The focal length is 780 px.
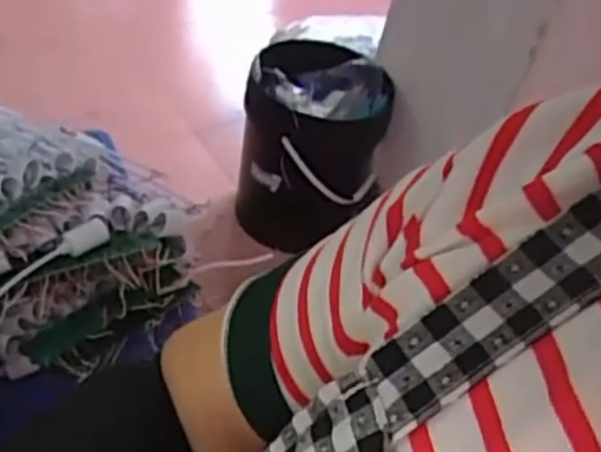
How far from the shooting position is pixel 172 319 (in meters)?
0.956

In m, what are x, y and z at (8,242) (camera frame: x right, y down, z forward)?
(-0.308, 0.017, 0.820)

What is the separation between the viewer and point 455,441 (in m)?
0.219

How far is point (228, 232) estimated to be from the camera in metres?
1.836

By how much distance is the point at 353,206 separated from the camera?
1772mm

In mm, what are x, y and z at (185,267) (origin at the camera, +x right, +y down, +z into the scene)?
(-148, 53, 1003)

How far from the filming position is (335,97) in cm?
180.7

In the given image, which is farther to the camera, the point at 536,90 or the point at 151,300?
the point at 536,90

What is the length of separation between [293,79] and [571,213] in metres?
1.574

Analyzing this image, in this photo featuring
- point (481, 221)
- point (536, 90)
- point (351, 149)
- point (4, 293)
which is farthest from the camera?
point (351, 149)

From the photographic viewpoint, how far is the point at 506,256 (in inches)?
9.50

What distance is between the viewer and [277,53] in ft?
5.617

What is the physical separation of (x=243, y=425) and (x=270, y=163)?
4.597ft

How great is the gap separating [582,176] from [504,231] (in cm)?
2.9

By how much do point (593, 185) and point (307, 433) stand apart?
0.389 feet

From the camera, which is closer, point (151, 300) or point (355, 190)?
point (151, 300)

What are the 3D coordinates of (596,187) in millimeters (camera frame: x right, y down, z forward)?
(91, -12, 242)

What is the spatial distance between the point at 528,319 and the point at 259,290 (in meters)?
0.158

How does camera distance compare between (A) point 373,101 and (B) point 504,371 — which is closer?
(B) point 504,371

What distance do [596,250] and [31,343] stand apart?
0.724m

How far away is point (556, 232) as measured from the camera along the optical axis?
0.240 m

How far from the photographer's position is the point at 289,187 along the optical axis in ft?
5.391

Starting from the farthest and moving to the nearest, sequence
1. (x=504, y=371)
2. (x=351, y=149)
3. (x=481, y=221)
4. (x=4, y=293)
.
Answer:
1. (x=351, y=149)
2. (x=4, y=293)
3. (x=481, y=221)
4. (x=504, y=371)
